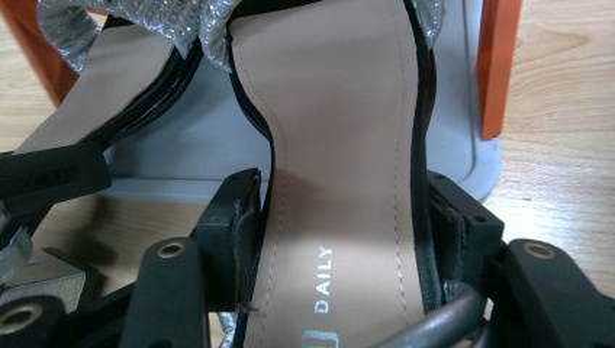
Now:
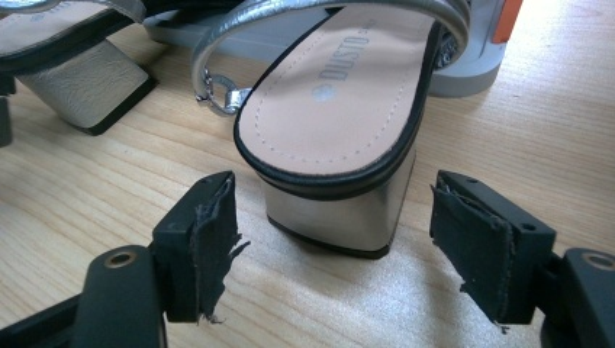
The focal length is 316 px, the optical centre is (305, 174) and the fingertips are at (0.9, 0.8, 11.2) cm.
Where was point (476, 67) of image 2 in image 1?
[475, 188]
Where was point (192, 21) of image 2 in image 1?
[131, 172]
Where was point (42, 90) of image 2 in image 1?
out of view
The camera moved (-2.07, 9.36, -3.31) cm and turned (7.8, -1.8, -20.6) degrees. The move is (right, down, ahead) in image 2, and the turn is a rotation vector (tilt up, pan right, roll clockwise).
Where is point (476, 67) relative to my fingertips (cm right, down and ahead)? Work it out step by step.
Same point in image 1: (475, 188)
Lens distortion: small
Corrected for the turn = (475, 188) rotated by (-7.8, 1.8, 20.6) degrees = (468, 295)
Disparity in y = 295 - 67 = 228 px
Pixels from centre = 295 - 174 = 121 px
Depth = (focal length * move down - pixels from centre * move ahead) / disparity = (316 * 9.36 - 121 * (-3.31)) / 228 = (2957.76 - (-400.51)) / 228 = 3358.27 / 228 = 14.7 cm
Right of the camera = (x - centre x) * depth / focal length = (476 - 305) * 14.7 / 316 = 8.0 cm
Down from the camera = (y - centre y) * depth / focal length = (67 - 174) * 14.7 / 316 = -5.0 cm
Offset = (right, down, depth) - fingertips = (8.0, -5.0, 14.7) - (0.9, 0.8, 11.2) = (7.1, -5.8, 3.5) cm
Is that point where the fingertips would close? no
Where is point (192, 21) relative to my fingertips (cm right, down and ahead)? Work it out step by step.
Same point in image 1: (131, 172)
Lens distortion: small
Corrected for the turn = (131, 172) rotated by (-7.8, 1.8, 20.6) degrees = (148, 156)
Disparity in y = 156 - 21 = 135 px
Pixels from centre = 156 - 174 = -18 px
Depth = (focal length * move down - pixels from centre * move ahead) / disparity = (316 * 9.36 - (-18) * (-3.31)) / 135 = (2957.76 - 59.58) / 135 = 2898.18 / 135 = 21.5 cm
Right of the camera = (x - centre x) * depth / focal length = (192 - 305) * 21.5 / 316 = -7.7 cm
Down from the camera = (y - centre y) * depth / focal length = (21 - 174) * 21.5 / 316 = -10.4 cm
Offset = (right, down, depth) - fingertips = (-7.7, -10.4, 21.5) - (0.9, 0.8, 11.2) = (-8.6, -11.2, 10.3) cm
Is that point where the fingertips would close? no
